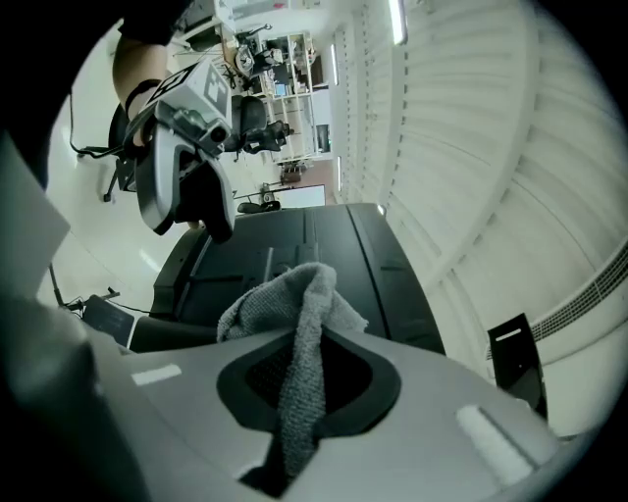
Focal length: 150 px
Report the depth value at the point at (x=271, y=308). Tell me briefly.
Roughly 10.8 centimetres.
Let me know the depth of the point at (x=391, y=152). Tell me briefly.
198.5 centimetres, roughly.
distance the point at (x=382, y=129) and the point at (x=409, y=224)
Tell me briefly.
Estimated: 186.8 centimetres.
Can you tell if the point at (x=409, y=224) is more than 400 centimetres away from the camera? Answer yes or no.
No.
